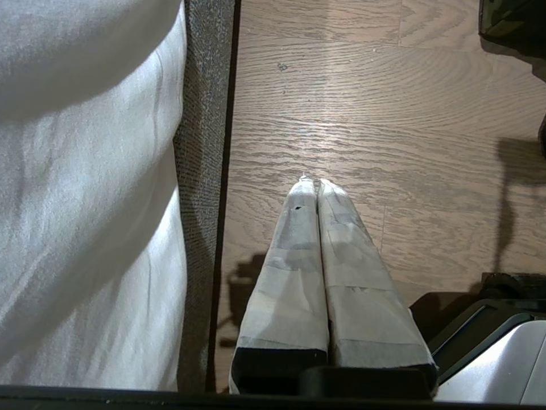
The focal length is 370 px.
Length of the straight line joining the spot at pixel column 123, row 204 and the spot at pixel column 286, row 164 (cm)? approximately 42.1 centimeters
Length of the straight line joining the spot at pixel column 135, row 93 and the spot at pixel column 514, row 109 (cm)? approximately 60.5 centimeters
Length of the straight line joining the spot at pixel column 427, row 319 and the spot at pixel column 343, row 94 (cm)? approximately 39.2 centimeters
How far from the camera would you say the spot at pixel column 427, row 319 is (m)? approximately 0.594 meters
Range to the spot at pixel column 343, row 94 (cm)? approximately 60.0 centimeters
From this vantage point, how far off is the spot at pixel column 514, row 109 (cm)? approximately 58.4 centimeters
